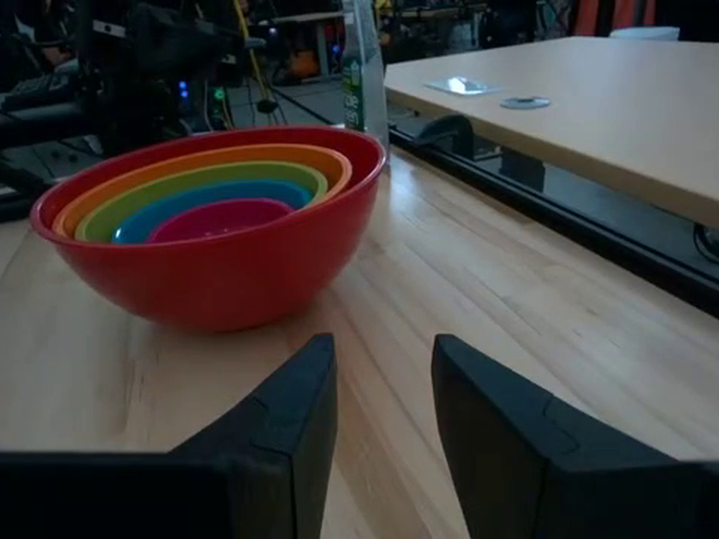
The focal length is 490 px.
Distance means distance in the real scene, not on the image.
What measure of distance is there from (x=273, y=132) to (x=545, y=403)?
1.416 feet

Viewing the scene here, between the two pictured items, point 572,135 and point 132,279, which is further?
point 572,135

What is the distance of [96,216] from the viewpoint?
371 mm

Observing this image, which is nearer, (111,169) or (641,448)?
(641,448)

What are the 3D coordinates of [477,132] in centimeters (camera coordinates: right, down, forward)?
(16.7, -19.6, 70.3)

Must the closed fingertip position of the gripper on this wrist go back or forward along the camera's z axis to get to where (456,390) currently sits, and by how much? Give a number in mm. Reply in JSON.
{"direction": "back", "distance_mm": 20}

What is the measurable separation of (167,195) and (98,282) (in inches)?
6.14

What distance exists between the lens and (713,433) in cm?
25.1

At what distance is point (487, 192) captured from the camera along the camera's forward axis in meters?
0.56

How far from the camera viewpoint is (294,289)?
1.052 feet

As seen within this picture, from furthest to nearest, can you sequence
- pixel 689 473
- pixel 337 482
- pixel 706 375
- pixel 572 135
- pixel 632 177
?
1. pixel 572 135
2. pixel 632 177
3. pixel 706 375
4. pixel 337 482
5. pixel 689 473

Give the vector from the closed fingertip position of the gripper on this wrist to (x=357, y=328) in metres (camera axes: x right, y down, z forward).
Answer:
(-0.007, 0.024, 0.242)

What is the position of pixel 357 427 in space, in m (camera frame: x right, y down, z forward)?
(-0.001, 0.087, 0.268)

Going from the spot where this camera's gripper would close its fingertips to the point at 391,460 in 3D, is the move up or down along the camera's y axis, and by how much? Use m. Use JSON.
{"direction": "down", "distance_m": 0.078}

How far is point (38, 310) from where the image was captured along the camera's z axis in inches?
16.30

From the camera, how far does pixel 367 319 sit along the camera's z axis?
1.181ft

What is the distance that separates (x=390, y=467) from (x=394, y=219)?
316 millimetres

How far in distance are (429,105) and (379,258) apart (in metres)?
0.47

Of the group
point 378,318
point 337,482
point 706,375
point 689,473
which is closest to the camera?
point 689,473

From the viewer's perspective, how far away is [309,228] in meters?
0.29

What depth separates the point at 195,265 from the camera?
0.27m

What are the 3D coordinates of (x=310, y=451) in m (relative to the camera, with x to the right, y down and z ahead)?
(-0.007, 0.028, 0.074)

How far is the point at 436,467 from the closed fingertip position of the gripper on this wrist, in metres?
0.16

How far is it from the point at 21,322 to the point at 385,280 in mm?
313

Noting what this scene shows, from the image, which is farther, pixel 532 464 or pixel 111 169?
pixel 111 169

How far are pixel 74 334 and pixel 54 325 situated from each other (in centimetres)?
2.9

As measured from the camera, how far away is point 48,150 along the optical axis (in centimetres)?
106.2
